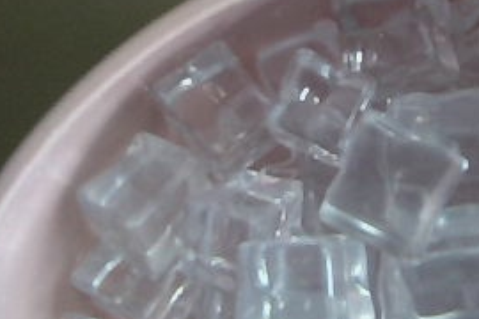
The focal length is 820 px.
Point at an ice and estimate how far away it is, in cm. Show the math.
Position in the image: (398, 178)
Edges: (368, 242), (416, 133)
Apparent size = sqrt((416 - 368)^2 + (242 - 133)^2) = 119 px
Actual size ≈ 2.6 cm
Depth = focal length * actual size / apparent size = 820 * 2.6 / 119 = 17.9 cm
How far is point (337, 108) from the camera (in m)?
0.176
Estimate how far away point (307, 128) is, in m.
0.177
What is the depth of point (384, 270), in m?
0.180
